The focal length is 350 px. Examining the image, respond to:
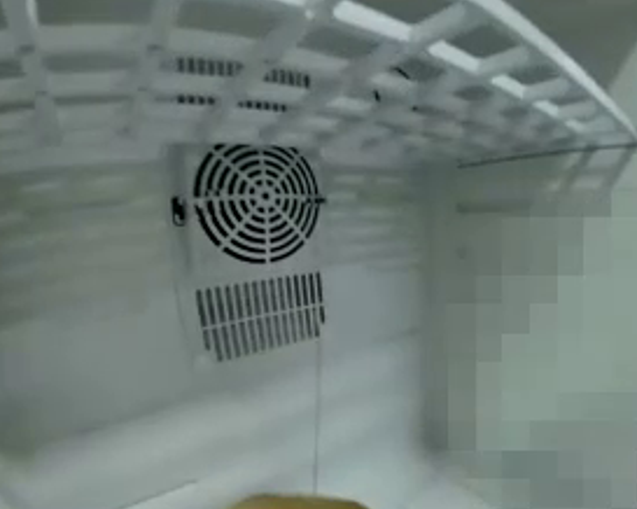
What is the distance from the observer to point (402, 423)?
303 mm

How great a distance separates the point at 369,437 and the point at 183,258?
0.700 feet

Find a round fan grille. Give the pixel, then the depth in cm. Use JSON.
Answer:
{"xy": [246, 192], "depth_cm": 22.8}

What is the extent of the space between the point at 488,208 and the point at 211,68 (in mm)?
226

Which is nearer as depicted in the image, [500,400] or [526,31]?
[526,31]

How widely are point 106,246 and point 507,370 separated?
304 millimetres

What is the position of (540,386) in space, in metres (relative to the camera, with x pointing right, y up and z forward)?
(0.178, -0.101, 0.232)

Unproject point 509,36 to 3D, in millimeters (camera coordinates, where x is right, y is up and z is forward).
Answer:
(55, 73, 98)

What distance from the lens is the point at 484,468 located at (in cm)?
26.9

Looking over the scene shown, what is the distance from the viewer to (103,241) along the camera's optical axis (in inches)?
7.68

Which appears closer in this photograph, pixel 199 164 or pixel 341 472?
pixel 199 164

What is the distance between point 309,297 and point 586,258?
0.203 meters

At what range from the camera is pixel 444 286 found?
0.315m

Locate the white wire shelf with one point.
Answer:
[197, 12]

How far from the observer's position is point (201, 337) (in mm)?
221

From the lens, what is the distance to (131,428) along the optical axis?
0.195 meters

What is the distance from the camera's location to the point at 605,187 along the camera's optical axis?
0.193 metres

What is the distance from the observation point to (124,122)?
162 mm

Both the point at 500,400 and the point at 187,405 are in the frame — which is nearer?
the point at 187,405
